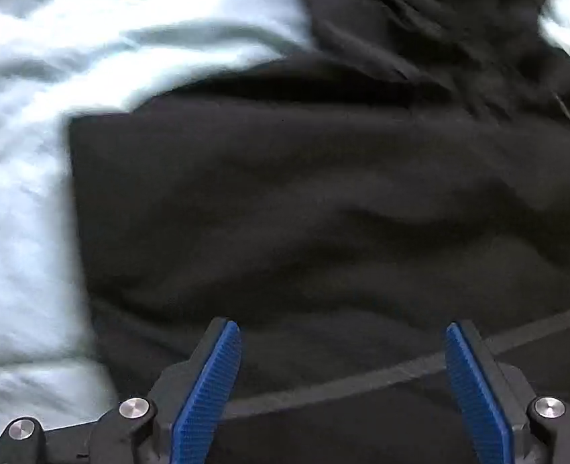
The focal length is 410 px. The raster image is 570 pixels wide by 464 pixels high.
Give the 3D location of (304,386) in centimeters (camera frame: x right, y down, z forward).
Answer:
(0.7, 6.8, 17.5)

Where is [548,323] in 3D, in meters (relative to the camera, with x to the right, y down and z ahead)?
(0.150, 0.056, 0.201)

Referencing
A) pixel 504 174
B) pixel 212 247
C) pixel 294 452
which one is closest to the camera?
pixel 294 452

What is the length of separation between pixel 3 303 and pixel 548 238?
12.69 inches

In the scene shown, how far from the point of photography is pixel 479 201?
225 millimetres

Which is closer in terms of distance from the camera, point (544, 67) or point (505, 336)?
point (505, 336)

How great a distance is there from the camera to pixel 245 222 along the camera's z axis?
199 mm

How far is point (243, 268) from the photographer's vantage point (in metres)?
0.190

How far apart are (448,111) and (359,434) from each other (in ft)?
0.650

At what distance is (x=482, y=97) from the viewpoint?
247mm

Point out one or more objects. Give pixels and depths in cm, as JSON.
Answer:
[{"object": "black jacket", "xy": [355, 195], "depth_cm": 21.5}]

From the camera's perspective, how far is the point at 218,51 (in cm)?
25.7

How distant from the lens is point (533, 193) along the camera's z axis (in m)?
0.232

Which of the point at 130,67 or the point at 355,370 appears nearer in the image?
the point at 355,370

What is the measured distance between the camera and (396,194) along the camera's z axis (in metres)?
0.219

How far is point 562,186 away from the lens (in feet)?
0.774

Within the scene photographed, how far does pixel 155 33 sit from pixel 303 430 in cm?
26.0

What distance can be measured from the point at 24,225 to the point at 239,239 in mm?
130
